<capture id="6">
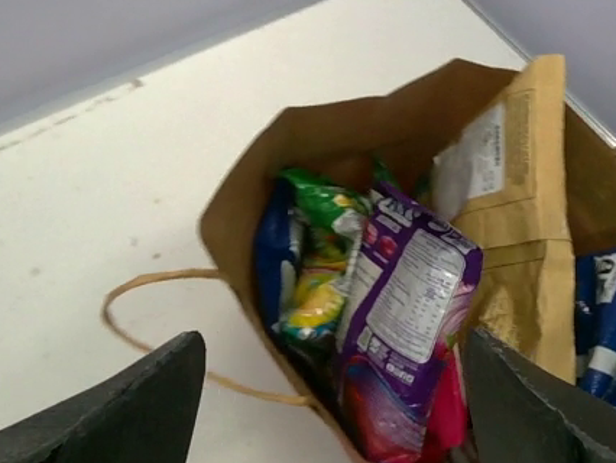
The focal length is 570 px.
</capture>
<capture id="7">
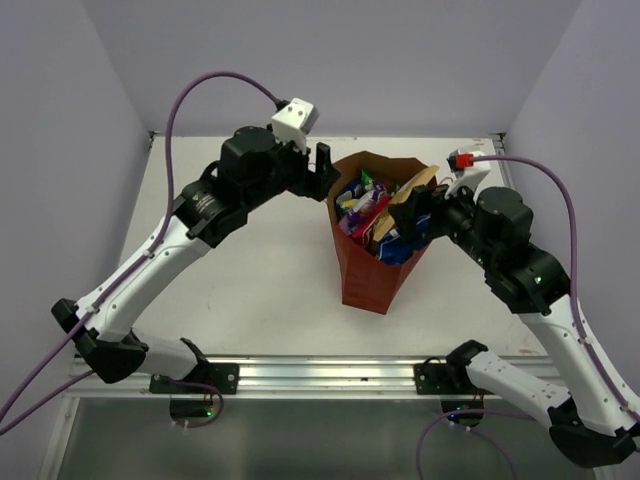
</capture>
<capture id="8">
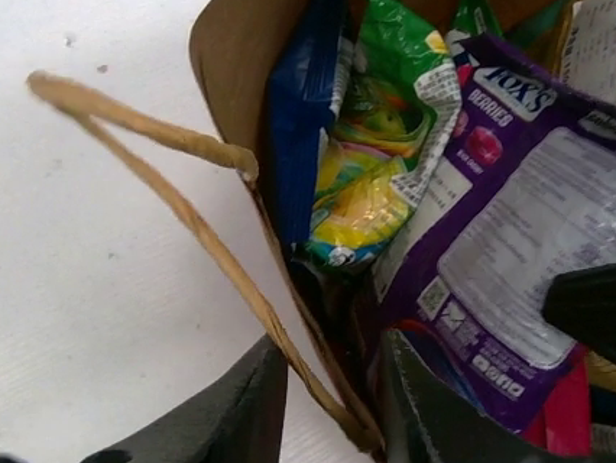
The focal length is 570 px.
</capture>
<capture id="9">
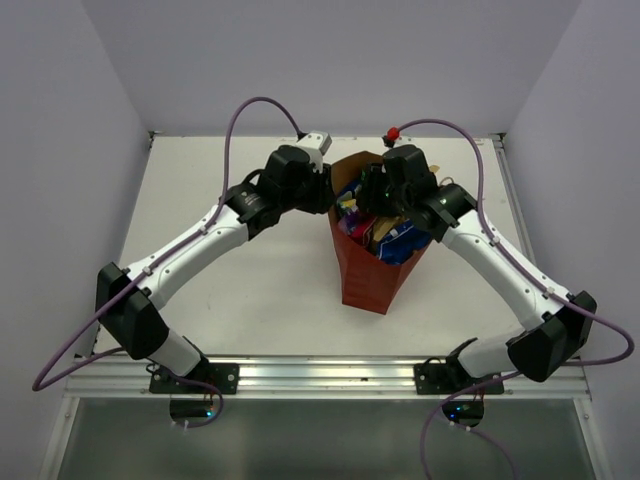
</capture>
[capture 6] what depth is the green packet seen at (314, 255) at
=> approximately 16.2 in
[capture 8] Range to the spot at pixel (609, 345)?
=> approximately 5.5 in
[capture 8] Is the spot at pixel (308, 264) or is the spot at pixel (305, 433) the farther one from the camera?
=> the spot at pixel (305, 433)
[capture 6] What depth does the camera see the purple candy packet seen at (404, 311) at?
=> approximately 11.8 in
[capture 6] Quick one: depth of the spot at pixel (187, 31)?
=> approximately 27.4 in
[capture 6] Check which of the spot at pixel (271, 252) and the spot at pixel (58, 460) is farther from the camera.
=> the spot at pixel (271, 252)
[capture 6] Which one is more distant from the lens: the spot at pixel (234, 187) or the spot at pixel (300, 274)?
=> the spot at pixel (300, 274)
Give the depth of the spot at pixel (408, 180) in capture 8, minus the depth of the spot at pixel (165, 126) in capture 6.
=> -16.4 in
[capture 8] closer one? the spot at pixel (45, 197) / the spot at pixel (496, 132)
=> the spot at pixel (496, 132)
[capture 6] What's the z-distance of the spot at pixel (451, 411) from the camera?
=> approximately 12.0 in
